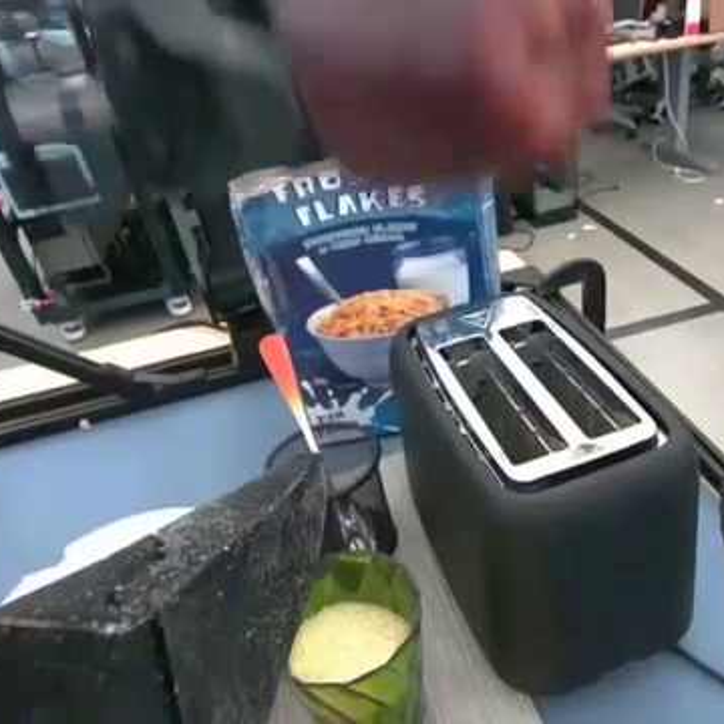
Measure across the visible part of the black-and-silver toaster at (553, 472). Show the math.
Physical size ~ 25.7 cm
Opposite edges: (484, 304), (630, 659)
Size in pixels = sqrt((630 - 484)**2 + (659 - 304)**2) = 384 px
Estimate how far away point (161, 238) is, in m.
2.668
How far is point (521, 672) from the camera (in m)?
0.399
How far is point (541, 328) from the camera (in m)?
0.454
